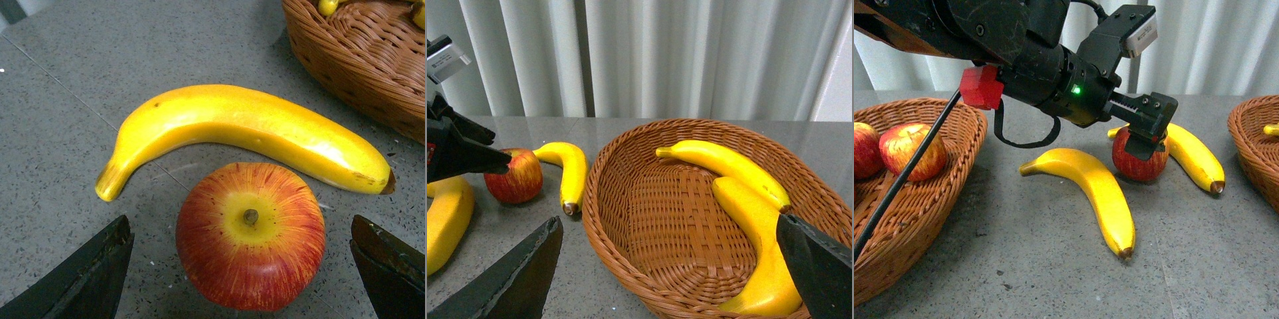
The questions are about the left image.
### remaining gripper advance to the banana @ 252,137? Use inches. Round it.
3 in

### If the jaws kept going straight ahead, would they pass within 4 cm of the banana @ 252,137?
yes

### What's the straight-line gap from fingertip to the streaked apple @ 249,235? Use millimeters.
9 mm

